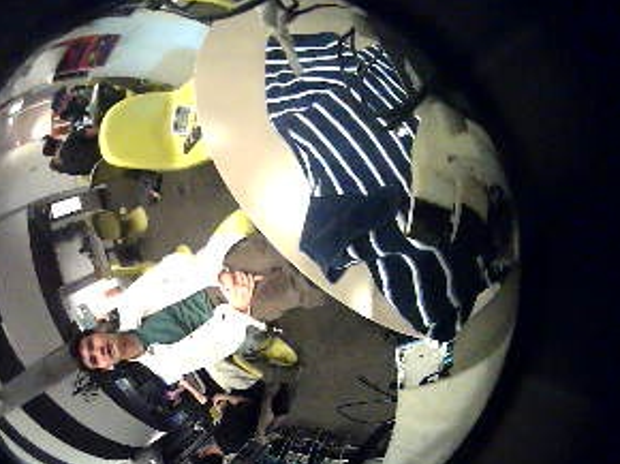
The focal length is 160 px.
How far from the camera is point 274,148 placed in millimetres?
245

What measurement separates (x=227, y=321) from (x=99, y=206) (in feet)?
17.690

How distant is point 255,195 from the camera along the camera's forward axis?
26.7 cm

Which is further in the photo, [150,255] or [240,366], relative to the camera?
[150,255]

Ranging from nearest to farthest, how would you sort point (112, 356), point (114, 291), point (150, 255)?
point (112, 356), point (150, 255), point (114, 291)

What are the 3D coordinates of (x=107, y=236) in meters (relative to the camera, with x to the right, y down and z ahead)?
(-2.369, -0.115, 0.907)

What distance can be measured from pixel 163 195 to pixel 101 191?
12.777 ft

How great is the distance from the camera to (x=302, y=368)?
129.3 centimetres

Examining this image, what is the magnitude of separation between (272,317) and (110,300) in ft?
26.887

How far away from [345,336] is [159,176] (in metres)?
2.513

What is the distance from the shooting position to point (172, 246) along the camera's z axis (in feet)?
4.912

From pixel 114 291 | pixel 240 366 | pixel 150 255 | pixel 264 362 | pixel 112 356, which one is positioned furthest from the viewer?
pixel 114 291

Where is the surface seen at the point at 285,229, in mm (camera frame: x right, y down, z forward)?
(-39, -4, 267)

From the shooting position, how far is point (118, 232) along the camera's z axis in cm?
105.9

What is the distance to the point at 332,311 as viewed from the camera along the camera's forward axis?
113.6 centimetres

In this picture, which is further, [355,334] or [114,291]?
[114,291]

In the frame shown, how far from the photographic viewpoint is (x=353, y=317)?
1104 millimetres

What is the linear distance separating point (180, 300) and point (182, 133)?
879 mm

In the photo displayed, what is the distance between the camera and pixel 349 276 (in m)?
0.256

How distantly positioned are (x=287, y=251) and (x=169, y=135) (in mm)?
979

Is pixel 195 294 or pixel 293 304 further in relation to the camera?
pixel 195 294

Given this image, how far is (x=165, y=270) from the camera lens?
0.467 meters

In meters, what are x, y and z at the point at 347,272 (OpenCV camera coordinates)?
(0.060, 0.060, 0.256)
